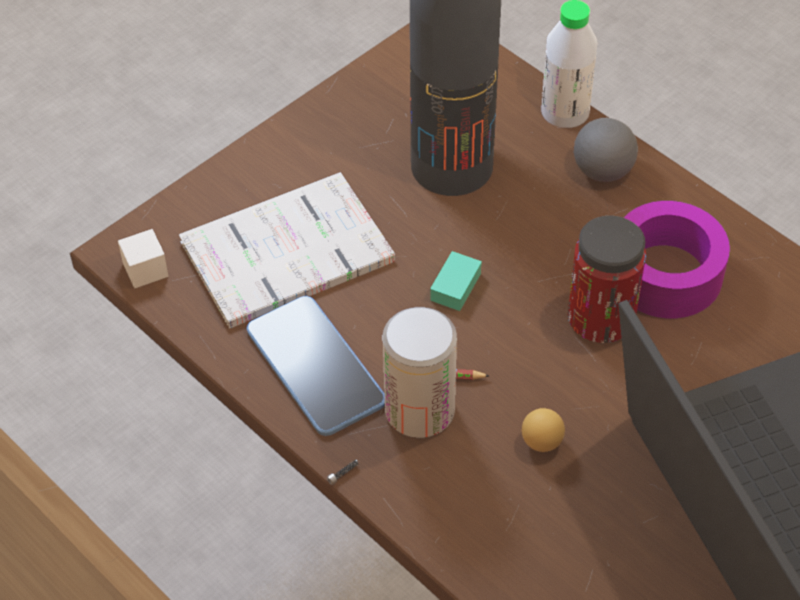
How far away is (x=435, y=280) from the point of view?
5.307 feet

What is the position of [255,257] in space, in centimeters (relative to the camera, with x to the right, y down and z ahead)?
(-14.6, -4.3, 164.8)

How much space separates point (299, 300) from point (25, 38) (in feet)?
4.857

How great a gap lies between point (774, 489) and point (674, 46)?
60.54 inches

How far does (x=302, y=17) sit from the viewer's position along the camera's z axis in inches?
115.33

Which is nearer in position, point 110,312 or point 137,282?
point 137,282

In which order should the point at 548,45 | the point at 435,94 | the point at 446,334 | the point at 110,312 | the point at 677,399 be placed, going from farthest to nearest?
1. the point at 110,312
2. the point at 548,45
3. the point at 435,94
4. the point at 446,334
5. the point at 677,399

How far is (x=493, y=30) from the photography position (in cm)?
155.3

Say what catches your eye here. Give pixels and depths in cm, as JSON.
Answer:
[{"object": "phone", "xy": [316, 365], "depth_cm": 156.9}, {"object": "block", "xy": [455, 281], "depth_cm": 161.7}]

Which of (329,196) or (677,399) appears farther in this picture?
(329,196)

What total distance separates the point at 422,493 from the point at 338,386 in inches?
5.47

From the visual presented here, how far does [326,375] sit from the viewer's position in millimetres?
1561

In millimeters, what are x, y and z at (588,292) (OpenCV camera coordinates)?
(177, -7, 1533)

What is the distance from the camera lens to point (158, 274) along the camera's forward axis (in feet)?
5.378

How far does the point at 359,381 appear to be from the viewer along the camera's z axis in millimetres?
1557

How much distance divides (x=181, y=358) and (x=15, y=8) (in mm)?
1551

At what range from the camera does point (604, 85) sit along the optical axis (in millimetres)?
2815

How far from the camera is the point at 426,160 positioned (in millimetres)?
1683
